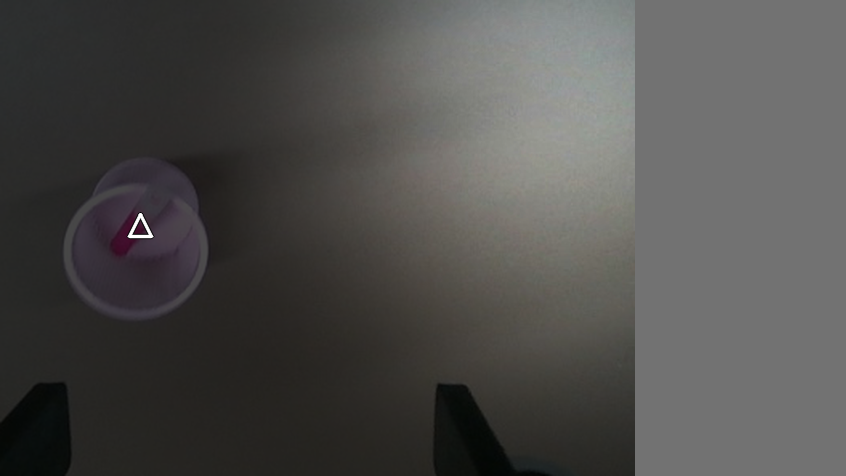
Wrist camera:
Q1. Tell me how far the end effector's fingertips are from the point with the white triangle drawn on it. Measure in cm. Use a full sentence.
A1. The Euclidean distance from the gripper fingertips to the point with the white triangle drawn on it is 26.1 centimeters.

